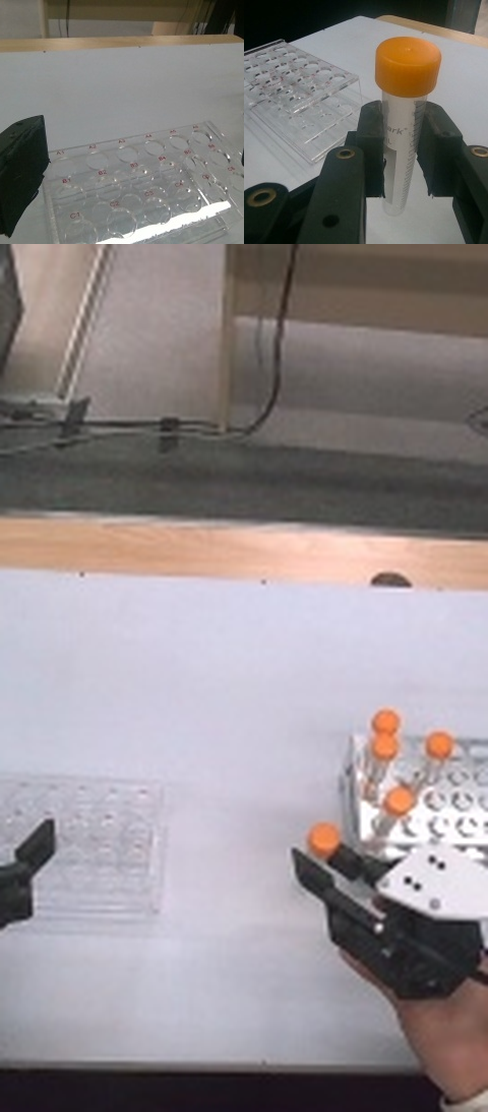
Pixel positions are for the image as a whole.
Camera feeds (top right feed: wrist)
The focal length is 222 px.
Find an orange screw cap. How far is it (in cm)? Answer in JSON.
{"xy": [408, 65], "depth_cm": 6.4}
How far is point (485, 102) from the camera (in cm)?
30.4
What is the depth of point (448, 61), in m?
0.393
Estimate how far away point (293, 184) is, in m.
0.218
